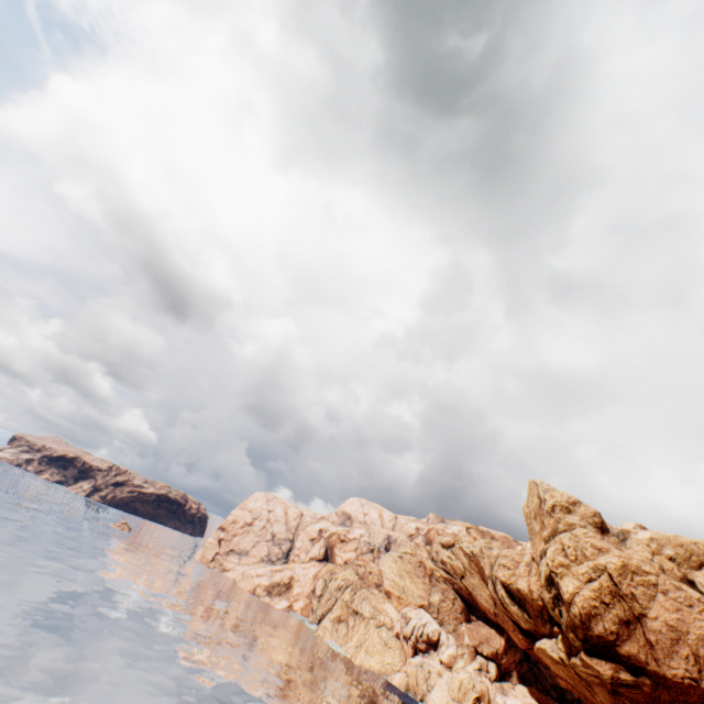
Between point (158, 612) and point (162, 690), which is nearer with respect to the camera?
point (162, 690)

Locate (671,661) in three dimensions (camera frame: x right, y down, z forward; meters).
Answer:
(38.18, 37.00, 42.06)

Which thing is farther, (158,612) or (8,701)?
(158,612)

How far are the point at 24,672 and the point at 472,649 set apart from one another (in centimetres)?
7635

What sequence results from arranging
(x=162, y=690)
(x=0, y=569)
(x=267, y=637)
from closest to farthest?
(x=162, y=690), (x=0, y=569), (x=267, y=637)

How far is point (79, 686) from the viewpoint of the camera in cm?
3441

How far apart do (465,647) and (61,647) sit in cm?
7255

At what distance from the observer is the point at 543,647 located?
212ft

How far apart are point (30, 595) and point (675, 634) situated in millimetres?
83267

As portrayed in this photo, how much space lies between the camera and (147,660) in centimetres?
4409

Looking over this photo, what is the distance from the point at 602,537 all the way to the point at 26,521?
118 meters

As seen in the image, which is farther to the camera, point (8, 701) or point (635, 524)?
point (635, 524)

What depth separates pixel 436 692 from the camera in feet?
229

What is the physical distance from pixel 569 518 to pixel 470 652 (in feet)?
126

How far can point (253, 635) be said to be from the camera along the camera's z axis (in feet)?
224

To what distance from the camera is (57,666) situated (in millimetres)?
36125

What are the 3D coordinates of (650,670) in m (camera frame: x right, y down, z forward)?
(36.62, 39.04, 43.16)

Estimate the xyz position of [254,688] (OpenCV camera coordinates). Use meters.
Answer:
(-13.36, 46.12, 48.31)

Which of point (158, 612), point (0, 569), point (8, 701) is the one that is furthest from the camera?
point (158, 612)

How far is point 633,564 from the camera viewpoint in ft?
158

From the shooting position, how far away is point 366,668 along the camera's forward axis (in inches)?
3031

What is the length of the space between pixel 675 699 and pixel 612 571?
44.2 feet

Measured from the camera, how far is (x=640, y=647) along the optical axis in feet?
145
